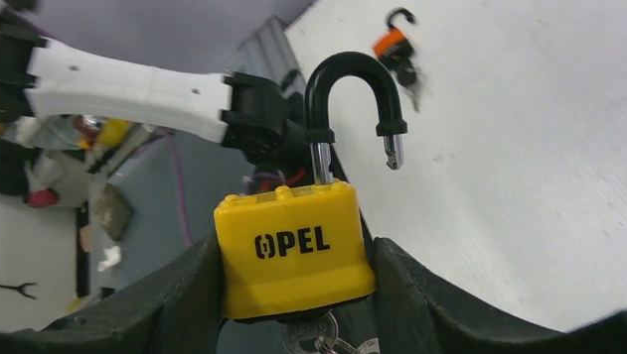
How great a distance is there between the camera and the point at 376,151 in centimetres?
53.1

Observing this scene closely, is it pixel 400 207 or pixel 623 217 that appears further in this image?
pixel 400 207

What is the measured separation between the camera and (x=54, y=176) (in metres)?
2.313

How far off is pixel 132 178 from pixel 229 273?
0.826 metres

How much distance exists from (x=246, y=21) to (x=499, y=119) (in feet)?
1.558

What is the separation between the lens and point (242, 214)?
125mm

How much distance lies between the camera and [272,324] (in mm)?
534

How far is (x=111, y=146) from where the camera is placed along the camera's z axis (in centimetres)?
97.4

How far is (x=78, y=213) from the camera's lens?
104.20 inches

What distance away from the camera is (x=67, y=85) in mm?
418

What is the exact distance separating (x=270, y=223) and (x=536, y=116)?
38.7 cm

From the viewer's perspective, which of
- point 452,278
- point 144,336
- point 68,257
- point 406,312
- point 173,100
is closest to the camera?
point 144,336

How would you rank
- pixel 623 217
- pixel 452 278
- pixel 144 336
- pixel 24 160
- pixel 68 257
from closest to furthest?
pixel 144 336
pixel 623 217
pixel 452 278
pixel 24 160
pixel 68 257

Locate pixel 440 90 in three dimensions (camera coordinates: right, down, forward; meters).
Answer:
(0.147, -0.100, 0.503)

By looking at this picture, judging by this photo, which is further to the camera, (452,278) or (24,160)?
(24,160)

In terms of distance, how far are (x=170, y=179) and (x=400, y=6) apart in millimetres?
489

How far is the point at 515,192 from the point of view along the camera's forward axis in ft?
1.359

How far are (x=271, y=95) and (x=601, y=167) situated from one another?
33.6cm

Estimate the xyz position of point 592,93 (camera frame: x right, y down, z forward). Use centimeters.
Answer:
(25.8, -7.7, 40.2)

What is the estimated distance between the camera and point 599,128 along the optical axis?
15.27 inches

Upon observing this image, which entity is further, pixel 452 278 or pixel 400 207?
pixel 400 207

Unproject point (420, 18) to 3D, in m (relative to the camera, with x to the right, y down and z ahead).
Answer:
(0.137, -0.203, 0.558)

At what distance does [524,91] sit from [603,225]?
154 mm
